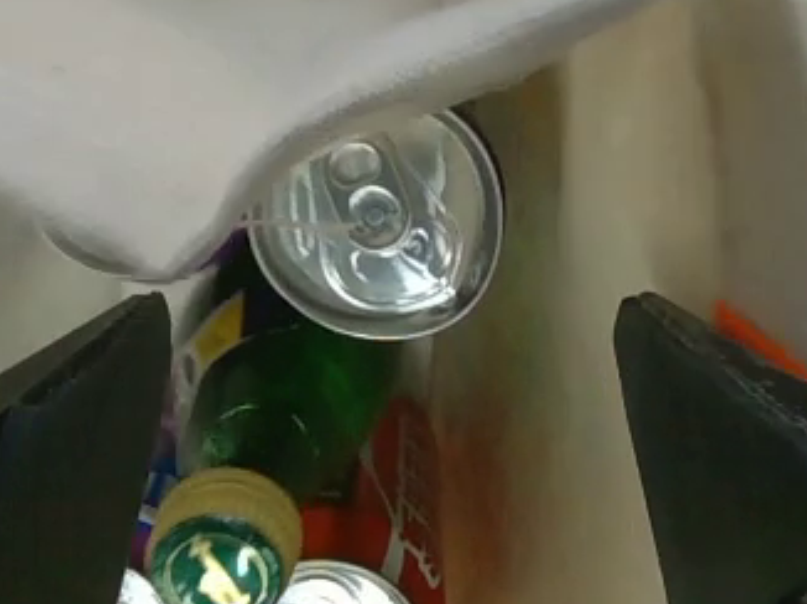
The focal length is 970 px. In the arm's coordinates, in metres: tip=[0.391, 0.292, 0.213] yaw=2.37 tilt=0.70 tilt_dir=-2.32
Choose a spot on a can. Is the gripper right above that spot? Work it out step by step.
Can: pixel (379, 236)
Where the gripper would land: (400, 235)
Error right in the picture ~ -0.004 m
Error up in the picture ~ 0.000 m
Picture right, in the arm's axes = (cos(yaw), sin(yaw)) = (cos(2.37), sin(2.37)) = (-0.717, 0.697)
Picture up, in the arm's axes = (-sin(yaw), cos(yaw)) = (-0.697, -0.717)
Move = error right * picture right + error up * picture up = -0.004 * (-0.717, 0.697) + 0.000 * (-0.697, -0.717) = (0.003, -0.003) m
Target = tip + move = (0.391, 0.292) + (0.003, -0.003) = (0.394, 0.289) m
Length of the move = sqrt(0.003**2 + (-0.003)**2) = 0.004 m
Lined up (within 0.02 m)? 0.004 < 0.02, so yes
